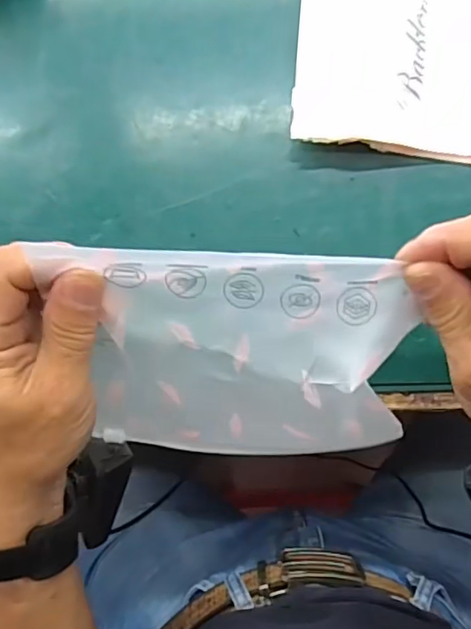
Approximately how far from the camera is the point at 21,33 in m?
0.450

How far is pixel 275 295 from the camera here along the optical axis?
27.8 cm

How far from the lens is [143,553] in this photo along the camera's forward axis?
52.7 centimetres

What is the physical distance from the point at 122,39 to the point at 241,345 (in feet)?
0.888

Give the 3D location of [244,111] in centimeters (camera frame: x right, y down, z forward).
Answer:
(0.7, -13.6, 42.4)

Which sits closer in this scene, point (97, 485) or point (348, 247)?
point (97, 485)

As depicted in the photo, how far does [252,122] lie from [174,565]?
0.382m

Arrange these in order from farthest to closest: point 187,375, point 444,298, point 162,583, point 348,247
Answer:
point 162,583 > point 348,247 > point 187,375 > point 444,298

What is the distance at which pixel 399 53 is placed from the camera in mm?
412

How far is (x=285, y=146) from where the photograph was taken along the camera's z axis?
0.420 m

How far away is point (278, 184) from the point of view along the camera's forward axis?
412mm

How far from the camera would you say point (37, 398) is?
0.260 meters

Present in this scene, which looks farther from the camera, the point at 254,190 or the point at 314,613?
the point at 254,190

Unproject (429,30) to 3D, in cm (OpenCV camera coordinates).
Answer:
(13.0, -18.6, 41.5)

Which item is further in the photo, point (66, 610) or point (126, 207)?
point (126, 207)

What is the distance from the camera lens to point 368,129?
1.313 feet

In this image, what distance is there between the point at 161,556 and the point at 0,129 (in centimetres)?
37.6

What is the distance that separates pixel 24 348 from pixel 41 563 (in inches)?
4.70

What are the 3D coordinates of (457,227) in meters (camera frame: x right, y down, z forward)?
(0.094, -0.035, 0.247)

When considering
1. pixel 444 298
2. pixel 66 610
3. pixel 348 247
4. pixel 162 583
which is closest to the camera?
pixel 444 298

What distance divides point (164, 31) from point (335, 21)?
11.7 centimetres

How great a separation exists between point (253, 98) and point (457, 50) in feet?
0.458

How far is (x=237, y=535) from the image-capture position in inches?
21.33
